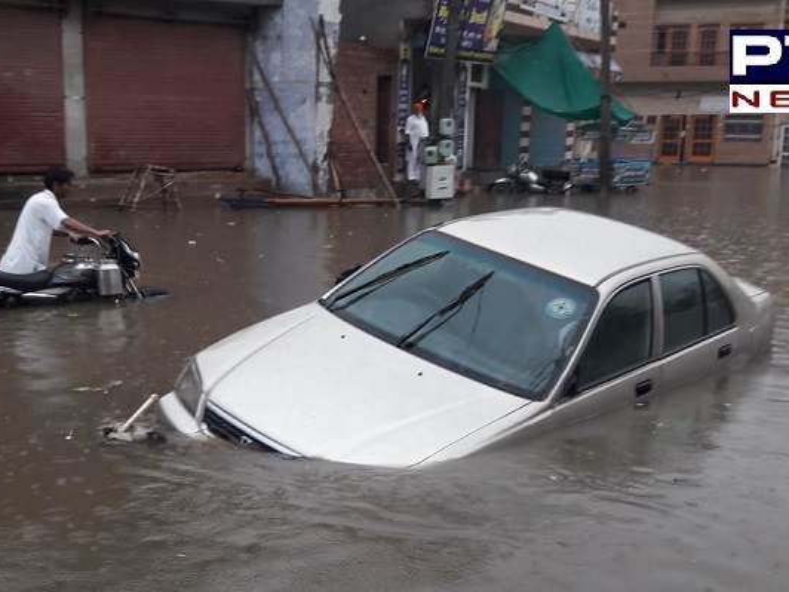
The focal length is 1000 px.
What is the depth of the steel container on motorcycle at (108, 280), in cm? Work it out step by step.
Opposite edges: (110, 259), (110, 296)
True size ≈ 32.5 cm
Apparent size = 296 − 259 = 37 px
Distance from the camera = focal length × true size ÷ apparent size = 1000 × 32.5 ÷ 37 = 878.4 cm
